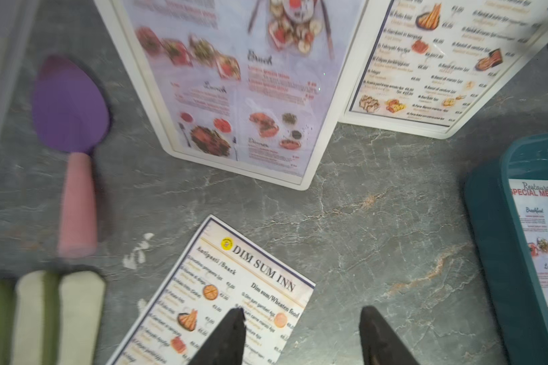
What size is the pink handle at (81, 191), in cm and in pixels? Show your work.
True span ≈ 10.2 cm
Edges: (76, 258), (85, 154)
Span in pixels = √((85 − 76)² + (258 − 154)²) = 104 px
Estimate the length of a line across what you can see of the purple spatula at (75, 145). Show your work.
True span ≈ 21.2 cm
Edges: (59, 55), (95, 249)
Span in pixels = √((95 − 59)² + (249 − 55)²) = 197 px
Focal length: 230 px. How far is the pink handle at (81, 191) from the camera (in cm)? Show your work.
Depth = focal length × true span ÷ span in pixels = 230 × 10.2 ÷ 104 = 22.6 cm
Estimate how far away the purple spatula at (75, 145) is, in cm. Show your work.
Depth = focal length × true span ÷ span in pixels = 230 × 21.2 ÷ 197 = 24.8 cm
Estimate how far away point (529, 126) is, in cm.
34.9
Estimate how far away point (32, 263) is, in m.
0.223
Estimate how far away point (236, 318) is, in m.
0.086
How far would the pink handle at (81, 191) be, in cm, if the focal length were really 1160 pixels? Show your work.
Depth = focal length × true span ÷ span in pixels = 1160 × 10.2 ÷ 104 = 113.8 cm
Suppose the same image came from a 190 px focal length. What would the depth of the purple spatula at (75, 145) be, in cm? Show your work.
Depth = focal length × true span ÷ span in pixels = 190 × 21.2 ÷ 197 = 20.4 cm
